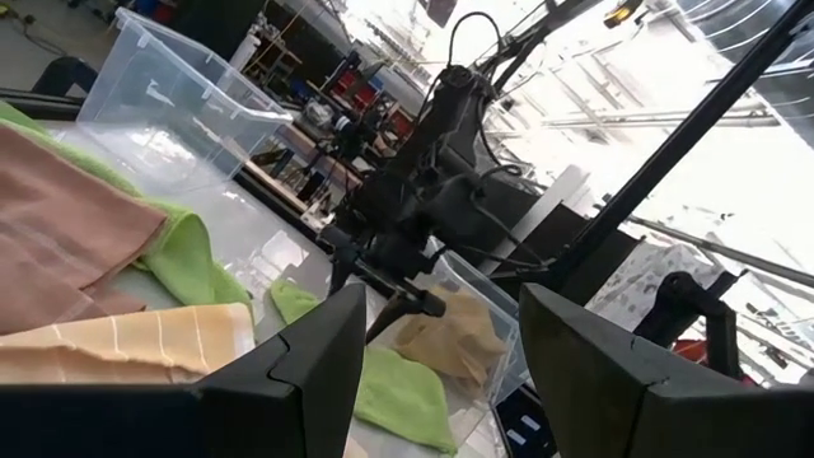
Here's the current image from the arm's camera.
Taken left-right from the claw, the pink towel @ column 78, row 229 is located 278 mm left.
Measured along the approach axis, the fingertips are short of the pale green towel @ column 400, row 396 by 289 mm.
The tool-frame vertical offset from the gripper line to the pale green towel @ column 400, row 396 comes out to 288 mm down.
